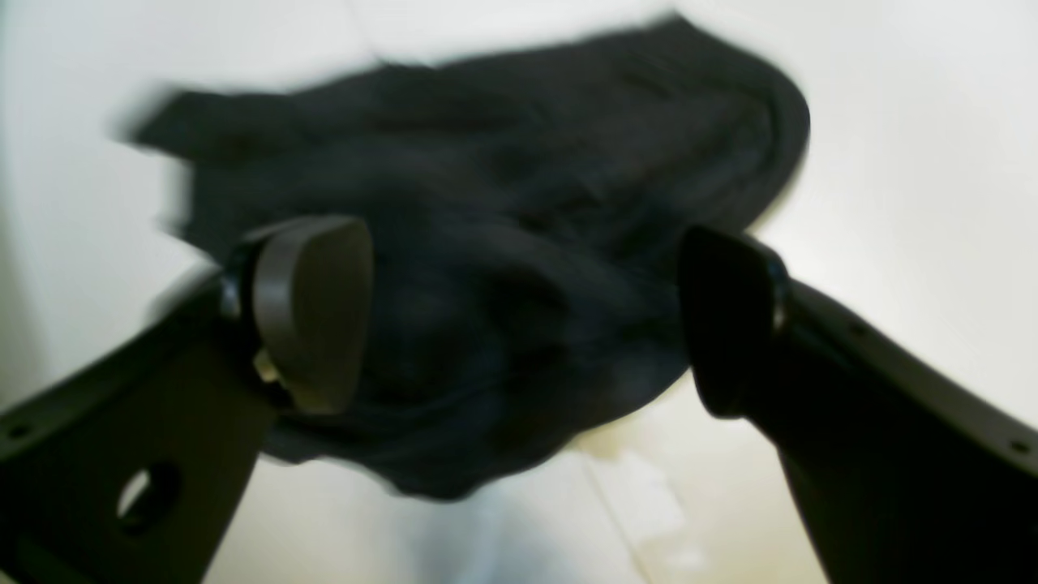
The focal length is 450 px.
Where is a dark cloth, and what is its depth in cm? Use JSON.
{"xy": [531, 165], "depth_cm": 19.3}
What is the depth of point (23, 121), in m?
0.39
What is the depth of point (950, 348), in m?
0.18
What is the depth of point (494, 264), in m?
0.19
